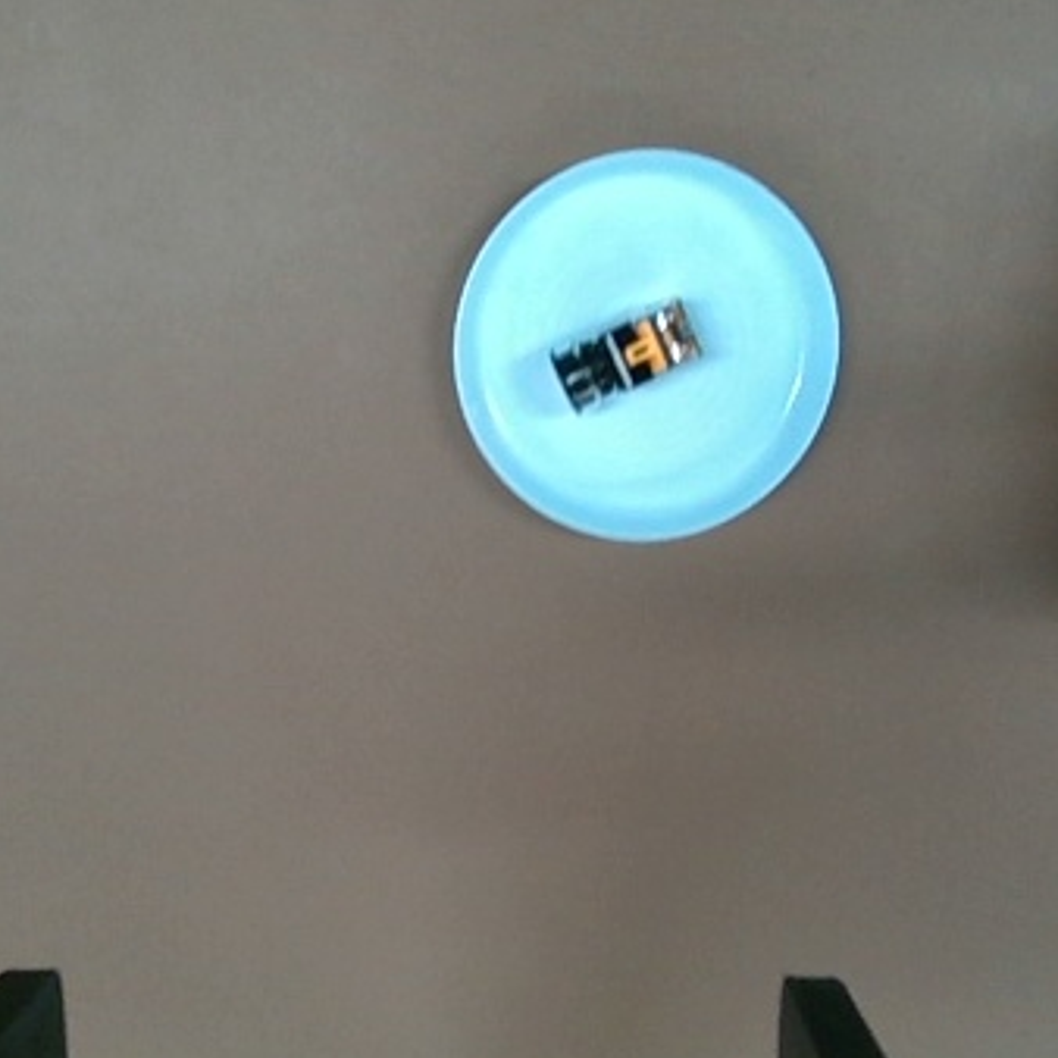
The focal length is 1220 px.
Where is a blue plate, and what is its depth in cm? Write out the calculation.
Pixel: (649, 489)
Edge pixels: (647, 151), (647, 539)
Size in the image = 539 - 151 = 388 px
Actual size ≈ 18.7 cm
Depth = focal length * actual size / size in the image = 1220 * 18.7 / 388 = 58.8 cm
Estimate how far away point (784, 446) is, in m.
0.603
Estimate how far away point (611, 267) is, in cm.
58.9
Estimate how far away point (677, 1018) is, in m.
0.701
